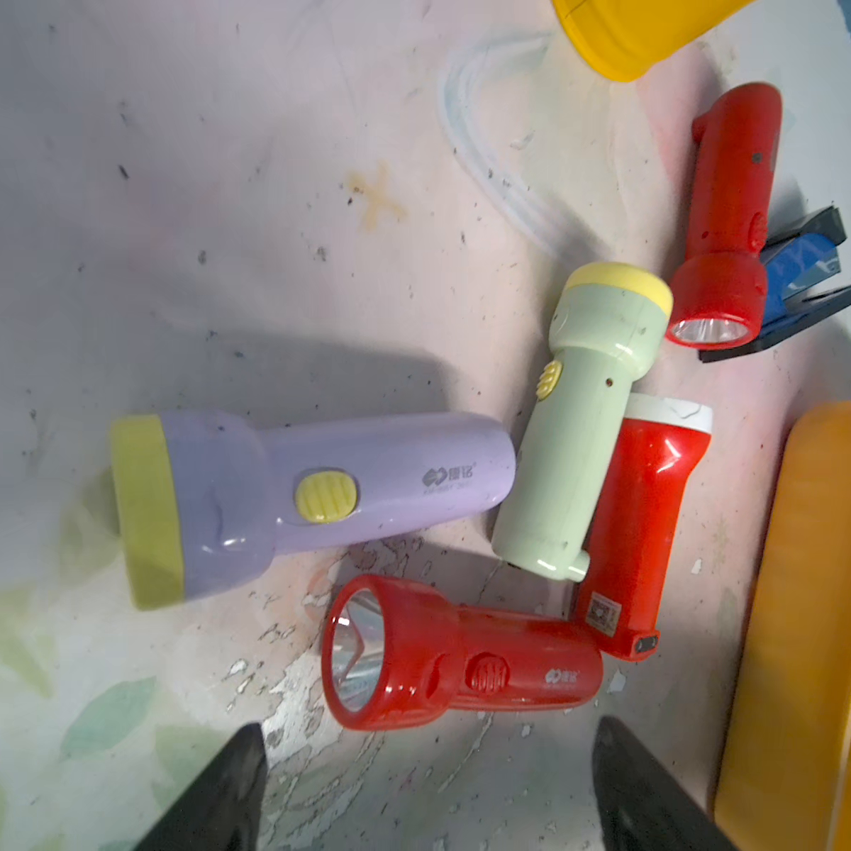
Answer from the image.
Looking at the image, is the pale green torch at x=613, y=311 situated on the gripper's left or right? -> right
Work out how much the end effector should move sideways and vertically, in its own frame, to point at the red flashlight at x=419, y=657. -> left by 0.3 centimeters / down by 2.9 centimeters
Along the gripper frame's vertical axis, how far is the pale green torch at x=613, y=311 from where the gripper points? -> up by 5.0 centimeters
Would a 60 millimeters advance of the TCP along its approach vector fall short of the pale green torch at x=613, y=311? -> yes
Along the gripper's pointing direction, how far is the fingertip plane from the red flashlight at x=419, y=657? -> 4.1 centimeters
